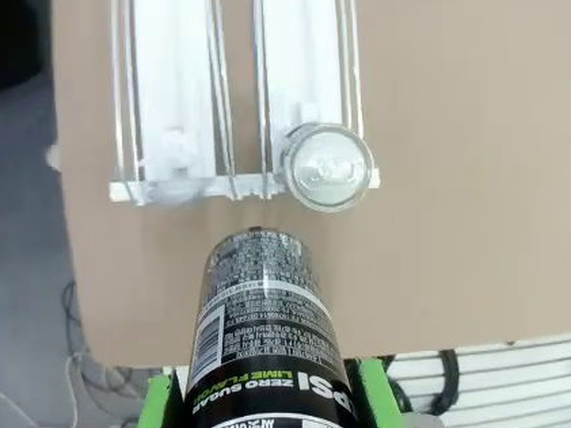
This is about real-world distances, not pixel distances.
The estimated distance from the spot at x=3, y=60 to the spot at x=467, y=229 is 90.7 cm.
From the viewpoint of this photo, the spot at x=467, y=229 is 46.9 cm away.
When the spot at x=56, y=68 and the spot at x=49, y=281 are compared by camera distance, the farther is the spot at x=49, y=281.
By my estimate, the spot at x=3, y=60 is 85.6 cm from the camera.
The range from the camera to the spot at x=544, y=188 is 46.6 cm.
